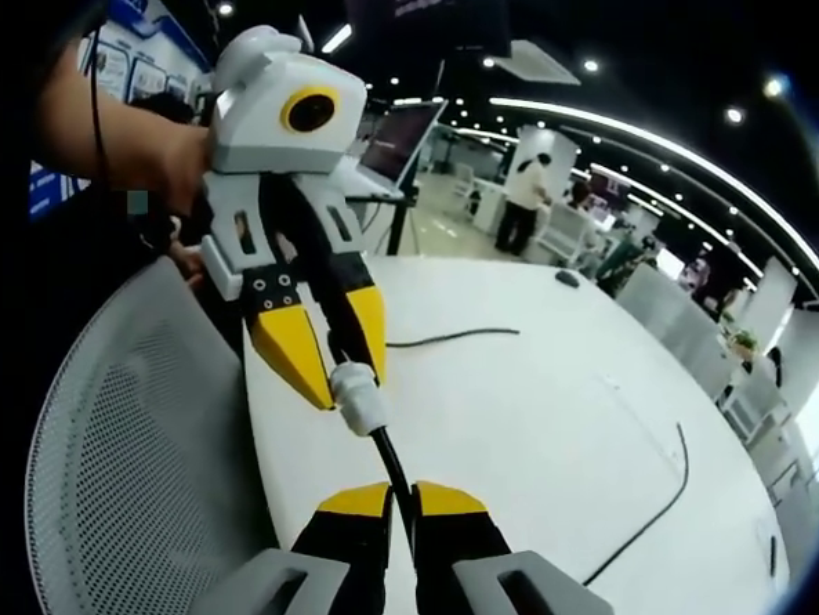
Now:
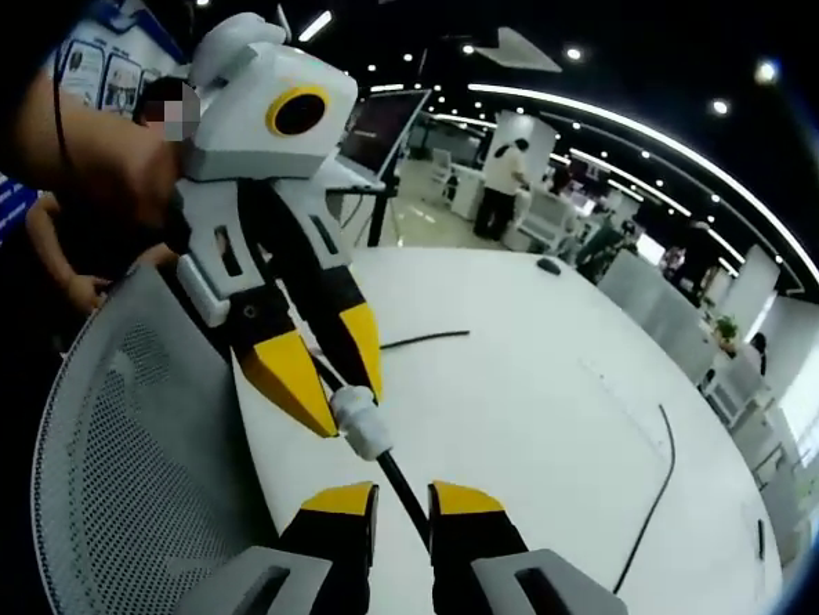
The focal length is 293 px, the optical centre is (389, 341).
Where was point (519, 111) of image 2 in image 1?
[541, 125]
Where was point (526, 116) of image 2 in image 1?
[547, 131]
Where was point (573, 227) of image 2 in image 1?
[594, 242]
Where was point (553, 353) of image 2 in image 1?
[567, 363]
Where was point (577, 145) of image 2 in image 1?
[598, 160]
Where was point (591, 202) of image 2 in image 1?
[612, 217]
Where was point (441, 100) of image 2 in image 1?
[463, 114]
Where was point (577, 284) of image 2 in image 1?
[595, 296]
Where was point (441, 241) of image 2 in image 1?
[461, 253]
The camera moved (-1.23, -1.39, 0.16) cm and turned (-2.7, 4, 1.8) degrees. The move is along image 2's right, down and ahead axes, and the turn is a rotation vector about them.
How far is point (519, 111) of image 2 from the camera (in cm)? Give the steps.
In image 1: (541, 125)
Lens distortion: too large to triangulate
Depth by eye ≈ 417.4 cm
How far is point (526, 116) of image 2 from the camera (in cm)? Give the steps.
In image 1: (547, 131)
Lens distortion: too large to triangulate
Depth by eye ≈ 410.9 cm
